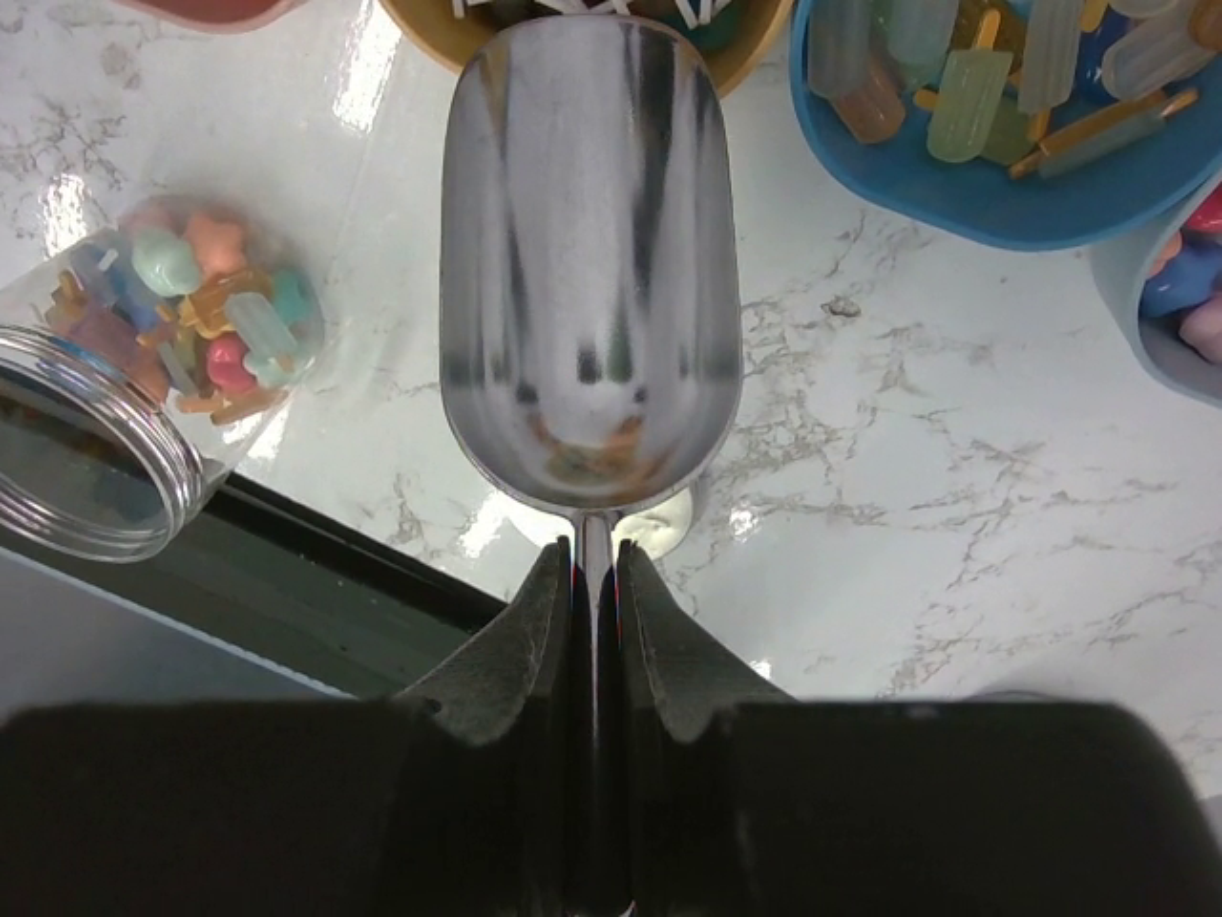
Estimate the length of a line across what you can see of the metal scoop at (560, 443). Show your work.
Physical size: about 3.9 cm
Edge pixels: (461, 443), (718, 443)
Size in pixels = 718 - 461 = 257 px
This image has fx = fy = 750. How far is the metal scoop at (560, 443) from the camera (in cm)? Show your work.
Depth = focal length * physical size / size in pixels = 750 * 3.9 / 257 = 11.4 cm
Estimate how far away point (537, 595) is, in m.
0.11
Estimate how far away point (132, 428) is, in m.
0.20
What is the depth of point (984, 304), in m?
0.24
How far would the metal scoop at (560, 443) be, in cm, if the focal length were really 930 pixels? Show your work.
Depth = focal length * physical size / size in pixels = 930 * 3.9 / 257 = 14.1 cm
